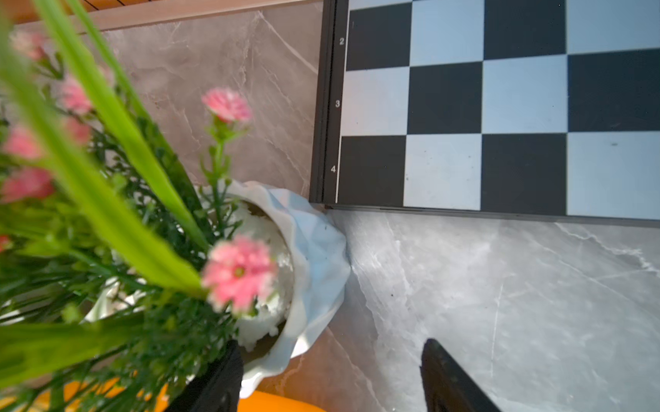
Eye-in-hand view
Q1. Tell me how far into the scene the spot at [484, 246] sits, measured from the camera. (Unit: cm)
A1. 16

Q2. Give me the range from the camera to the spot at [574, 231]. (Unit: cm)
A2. 15

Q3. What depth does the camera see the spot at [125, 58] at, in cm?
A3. 24

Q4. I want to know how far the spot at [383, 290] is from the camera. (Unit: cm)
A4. 17

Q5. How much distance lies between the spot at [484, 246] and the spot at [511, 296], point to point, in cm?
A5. 3

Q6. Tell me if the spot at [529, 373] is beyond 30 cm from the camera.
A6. no

